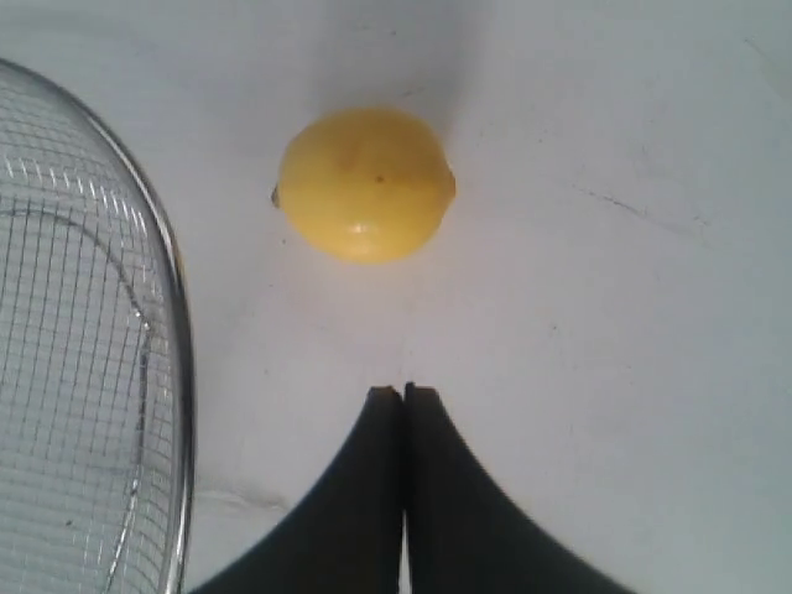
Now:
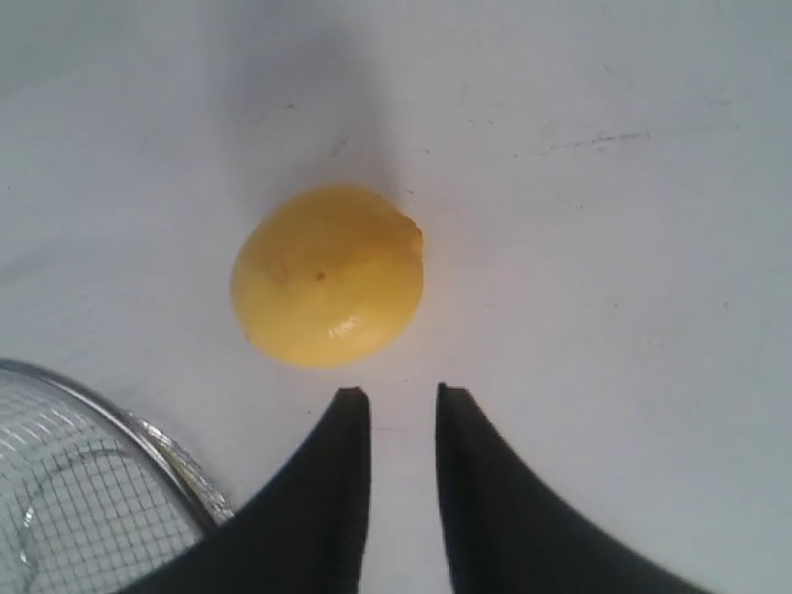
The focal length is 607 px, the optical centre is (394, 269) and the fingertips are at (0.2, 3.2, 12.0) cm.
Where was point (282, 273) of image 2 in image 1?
[348, 161]
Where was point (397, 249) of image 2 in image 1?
[440, 194]
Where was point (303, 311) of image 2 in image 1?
[346, 199]
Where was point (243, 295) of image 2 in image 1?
[297, 162]
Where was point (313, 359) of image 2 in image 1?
[317, 239]
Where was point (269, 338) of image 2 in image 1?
[299, 205]
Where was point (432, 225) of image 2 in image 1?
[462, 192]
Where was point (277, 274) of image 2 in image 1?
[343, 160]
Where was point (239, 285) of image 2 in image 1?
[297, 152]
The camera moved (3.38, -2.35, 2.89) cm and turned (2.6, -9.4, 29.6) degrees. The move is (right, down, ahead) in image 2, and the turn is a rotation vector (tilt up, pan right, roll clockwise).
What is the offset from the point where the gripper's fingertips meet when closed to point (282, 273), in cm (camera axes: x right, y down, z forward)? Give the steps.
In image 1: (348, 161)
Lens distortion: small
With the camera's turn undone = (348, 161) rotated by (-2.6, 9.4, -29.6) degrees = (403, 200)
Disparity in x = 403 - 282 = 121 px
Pixels from centre = 403 - 394 = 9 px
Depth = (focal length × move right - pixels from centre × move ahead) / disparity = (607 × 3.38 - 9 × 2.89) / 121 = (2051.66 - 26.01) / 121 = 2025.65 / 121 = 16.7 cm
Right of the camera = (x - centre x) × depth / focal length = (282 - 394) × 16.7 / 607 = -3.1 cm
Down from the camera = (y - centre y) × depth / focal length = (273 - 269) × 16.7 / 607 = 0.1 cm
From the fingertips = (right, down, depth) - fingertips = (-3.1, 0.1, 16.7) - (0.2, 3.2, 12.0) = (-3.3, -3.1, 4.7) cm
Would the fingertips close on that exact spot? no
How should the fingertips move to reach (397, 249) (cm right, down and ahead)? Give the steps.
In image 1: (440, 194)
Lens distortion: small
With the camera's turn undone = (440, 194) rotated by (-2.6, 9.4, -29.6) degrees = (500, 181)
Disparity in x = 500 - 397 = 103 px
Pixels from centre = 500 - 394 = 106 px
Depth = (focal length × move right - pixels from centre × move ahead) / disparity = (607 × 3.38 - 106 × 2.89) / 103 = (2051.66 - 306.34) / 103 = 1745.32 / 103 = 16.9 cm
Right of the camera = (x - centre x) × depth / focal length = (397 - 394) × 16.9 / 607 = 0.1 cm
Down from the camera = (y - centre y) × depth / focal length = (249 - 269) × 16.9 / 607 = -0.6 cm
From the fingertips = (right, down, depth) - fingertips = (0.1, -0.6, 16.9) - (0.2, 3.2, 12.0) = (-0.1, -3.8, 4.9) cm
Would the fingertips close on that exact spot? no
